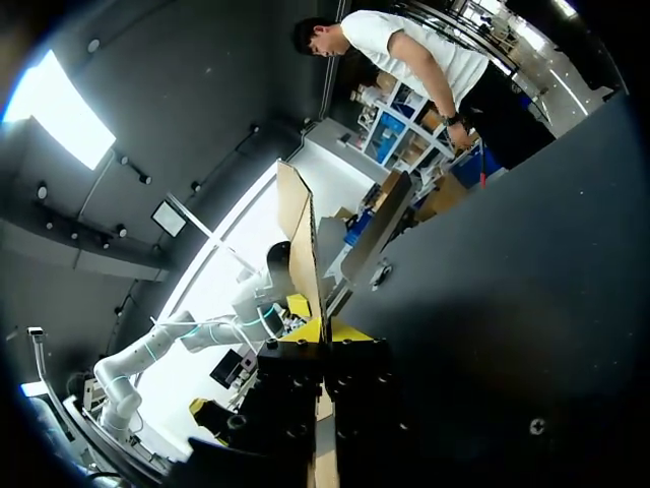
* **depth to the spot at (374, 108):** 9 feet.
* **depth to the spot at (205, 131):** 8 feet.
* **depth to the spot at (245, 208):** 11 feet.
* **depth to the spot at (216, 133):** 9 feet.
* **depth to the spot at (148, 295):** 9 feet.
